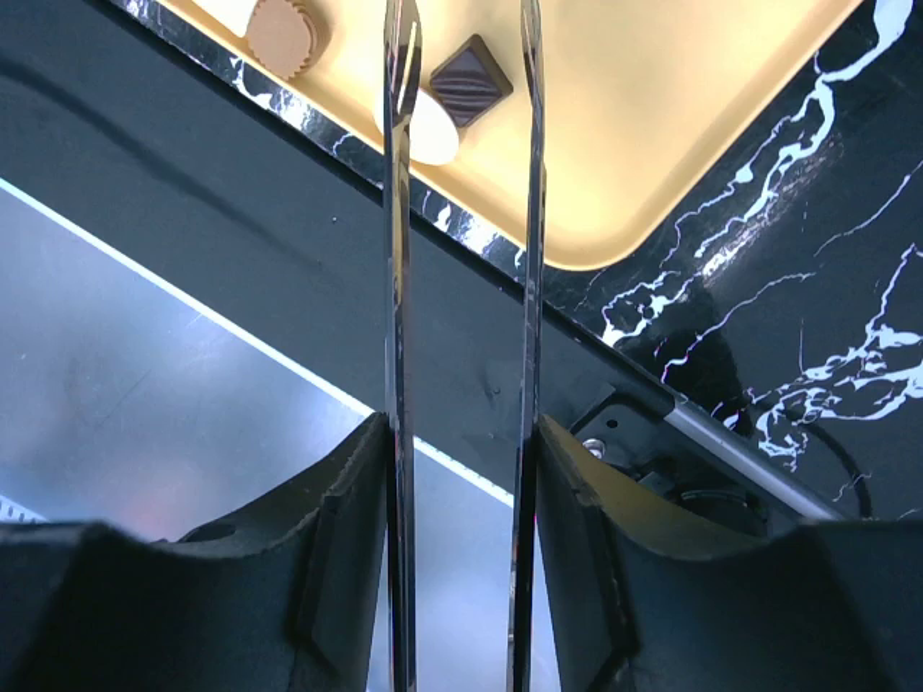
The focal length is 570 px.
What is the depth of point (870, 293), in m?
0.255
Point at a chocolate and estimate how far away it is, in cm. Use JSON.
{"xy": [469, 82], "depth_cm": 22.6}
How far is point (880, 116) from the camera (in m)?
0.218
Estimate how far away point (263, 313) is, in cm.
33.0
